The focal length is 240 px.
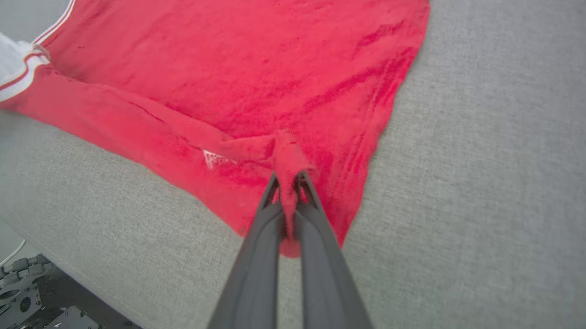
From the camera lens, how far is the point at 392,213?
0.505 ft

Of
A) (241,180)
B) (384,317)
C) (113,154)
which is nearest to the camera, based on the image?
(384,317)

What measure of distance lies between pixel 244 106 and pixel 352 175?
0.334ft

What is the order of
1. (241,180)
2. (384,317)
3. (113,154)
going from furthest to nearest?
(113,154) > (241,180) > (384,317)

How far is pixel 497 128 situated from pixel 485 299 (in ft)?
0.37

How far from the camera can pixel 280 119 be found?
18.2 cm

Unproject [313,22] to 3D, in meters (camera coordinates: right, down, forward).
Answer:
(0.019, -0.134, 0.214)

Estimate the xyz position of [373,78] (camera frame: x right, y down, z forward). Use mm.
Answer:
(63, -68, 182)

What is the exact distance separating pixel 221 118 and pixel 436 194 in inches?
6.59

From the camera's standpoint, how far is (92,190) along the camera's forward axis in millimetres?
197

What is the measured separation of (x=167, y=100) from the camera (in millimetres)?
204

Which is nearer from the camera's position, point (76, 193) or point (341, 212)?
point (341, 212)

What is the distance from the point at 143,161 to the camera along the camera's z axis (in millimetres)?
187

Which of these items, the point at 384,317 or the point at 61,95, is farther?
the point at 61,95

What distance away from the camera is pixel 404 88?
18.0 centimetres

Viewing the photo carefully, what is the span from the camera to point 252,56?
8.20 inches

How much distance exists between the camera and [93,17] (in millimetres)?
273

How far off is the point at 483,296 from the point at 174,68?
292 mm

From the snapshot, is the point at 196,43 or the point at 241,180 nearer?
the point at 241,180

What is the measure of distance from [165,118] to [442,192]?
206 mm

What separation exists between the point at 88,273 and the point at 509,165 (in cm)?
32.5

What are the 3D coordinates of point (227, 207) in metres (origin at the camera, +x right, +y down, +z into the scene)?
(-0.046, 0.031, 0.164)

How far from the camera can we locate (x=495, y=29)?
19.3cm
